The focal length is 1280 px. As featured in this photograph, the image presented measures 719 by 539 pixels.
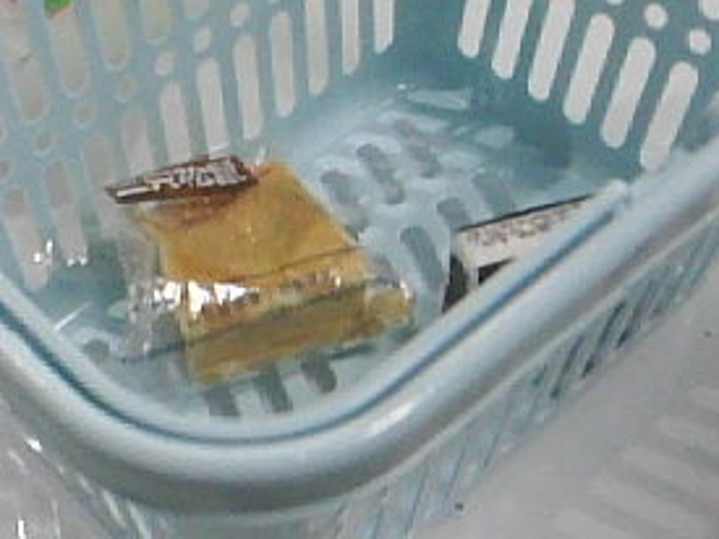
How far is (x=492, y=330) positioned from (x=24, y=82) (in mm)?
216

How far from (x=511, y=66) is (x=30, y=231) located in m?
0.223

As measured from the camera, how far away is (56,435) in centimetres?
27.4

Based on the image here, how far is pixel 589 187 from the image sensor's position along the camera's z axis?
0.553 m

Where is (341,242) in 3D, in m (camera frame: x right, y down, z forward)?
(-0.007, -0.010, 0.481)

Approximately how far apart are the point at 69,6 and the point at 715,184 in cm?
22.1

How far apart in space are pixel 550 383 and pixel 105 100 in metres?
0.187

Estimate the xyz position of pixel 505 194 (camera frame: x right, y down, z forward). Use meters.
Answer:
(0.060, -0.031, 0.551)

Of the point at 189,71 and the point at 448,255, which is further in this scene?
the point at 448,255

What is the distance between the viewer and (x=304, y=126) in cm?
56.4

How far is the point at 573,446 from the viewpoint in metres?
0.487

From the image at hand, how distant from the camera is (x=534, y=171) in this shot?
0.560 m

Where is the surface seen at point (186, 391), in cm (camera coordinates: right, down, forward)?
(-6.6, 4.7, 49.0)

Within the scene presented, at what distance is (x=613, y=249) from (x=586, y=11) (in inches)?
9.18

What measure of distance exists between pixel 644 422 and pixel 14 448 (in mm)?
237

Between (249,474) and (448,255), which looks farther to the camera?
(448,255)

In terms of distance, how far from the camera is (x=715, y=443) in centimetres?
49.0

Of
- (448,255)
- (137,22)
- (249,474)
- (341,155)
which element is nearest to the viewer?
(249,474)

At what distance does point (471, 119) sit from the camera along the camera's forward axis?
581 mm

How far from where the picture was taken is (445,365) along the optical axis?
28.4cm

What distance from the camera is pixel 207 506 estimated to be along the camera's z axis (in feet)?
0.881

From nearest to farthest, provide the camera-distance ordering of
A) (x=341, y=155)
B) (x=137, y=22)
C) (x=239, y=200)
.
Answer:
(x=137, y=22)
(x=239, y=200)
(x=341, y=155)
